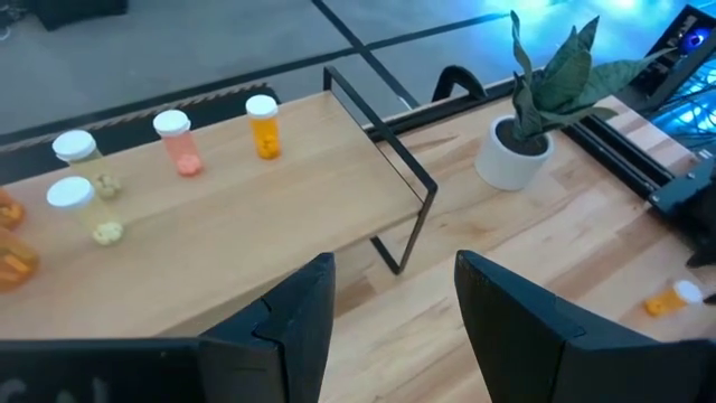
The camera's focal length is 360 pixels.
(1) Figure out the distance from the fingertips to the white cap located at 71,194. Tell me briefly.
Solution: Distance is 10.2 inches.
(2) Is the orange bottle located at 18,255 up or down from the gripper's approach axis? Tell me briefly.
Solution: You'd move down.
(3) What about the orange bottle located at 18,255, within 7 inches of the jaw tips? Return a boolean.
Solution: False
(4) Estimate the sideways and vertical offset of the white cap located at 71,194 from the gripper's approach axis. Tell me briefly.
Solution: Go 8.4 inches to the left and 0.9 inches down.
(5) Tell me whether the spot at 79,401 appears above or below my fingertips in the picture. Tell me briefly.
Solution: The spot at 79,401 appears below the fingertips in the picture.
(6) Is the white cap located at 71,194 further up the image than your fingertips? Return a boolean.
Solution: True.
